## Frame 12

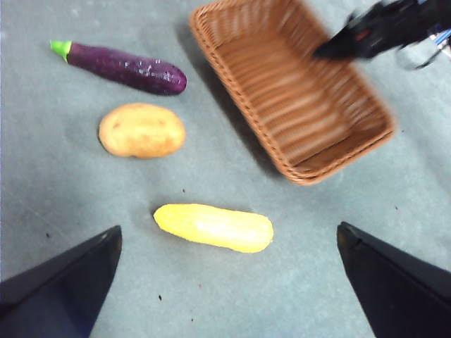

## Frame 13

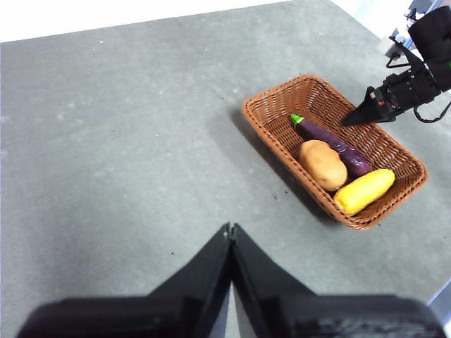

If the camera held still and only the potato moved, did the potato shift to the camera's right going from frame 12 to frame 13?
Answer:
yes
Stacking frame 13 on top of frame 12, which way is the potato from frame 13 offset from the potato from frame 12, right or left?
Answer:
right
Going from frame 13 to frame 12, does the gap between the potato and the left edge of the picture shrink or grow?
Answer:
shrink
